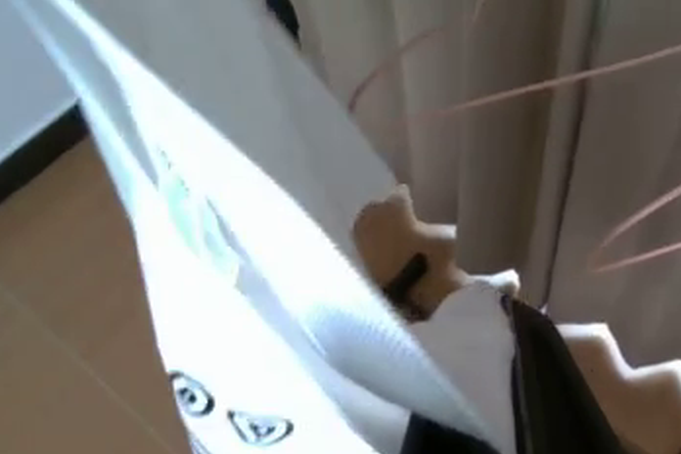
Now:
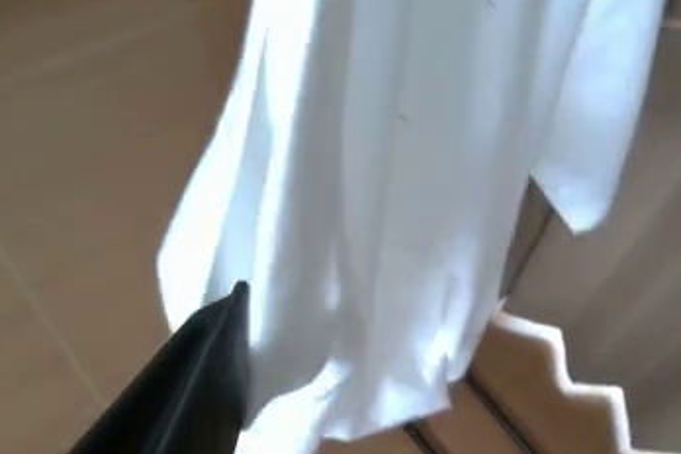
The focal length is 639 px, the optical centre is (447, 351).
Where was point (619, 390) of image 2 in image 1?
[679, 362]
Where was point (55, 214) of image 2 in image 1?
[141, 344]
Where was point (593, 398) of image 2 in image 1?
[657, 376]
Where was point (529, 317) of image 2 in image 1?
[574, 321]
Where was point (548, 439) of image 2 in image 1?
[624, 427]
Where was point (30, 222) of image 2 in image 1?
[122, 357]
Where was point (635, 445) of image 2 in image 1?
out of view
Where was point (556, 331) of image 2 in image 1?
[602, 326]
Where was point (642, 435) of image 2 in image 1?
out of view
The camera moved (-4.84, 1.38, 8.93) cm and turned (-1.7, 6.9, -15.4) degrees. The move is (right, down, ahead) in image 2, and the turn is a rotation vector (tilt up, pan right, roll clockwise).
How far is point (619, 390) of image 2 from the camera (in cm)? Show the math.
In image 1: (679, 362)
Lens distortion: small
Corrected for the turn = (679, 362) rotated by (1.7, -6.9, 15.4) degrees = (588, 392)
Parallax in x = 588 − 619 = -31 px
Pixels from centre = 588 − 447 = 141 px
Depth = (focal length × move right − pixels from centre × move ahead) / parallax = (639 × (-4.84) − 141 × 8.93) / (-31) = (-3092.76 − 1259.13) / (-31) = -4351.89 / (-31) = 140.4 cm
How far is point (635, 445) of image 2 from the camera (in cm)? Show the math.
In image 1: out of view, so can't triangulate
Depth by eye ≈ 134.9 cm
